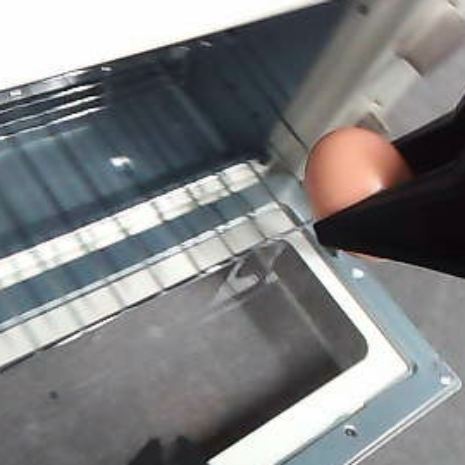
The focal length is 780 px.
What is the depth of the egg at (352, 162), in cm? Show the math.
Physical size ≈ 4.2 cm
Opposite edges: (303, 186), (392, 144)
Size in pixels = √((392 − 303)² + (186 − 144)²) = 98 px
Depth = focal length × physical size ÷ size in pixels = 780 × 4.2 ÷ 98 = 33.4 cm
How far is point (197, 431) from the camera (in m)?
0.42
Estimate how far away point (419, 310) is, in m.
0.52
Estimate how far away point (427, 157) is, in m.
0.35
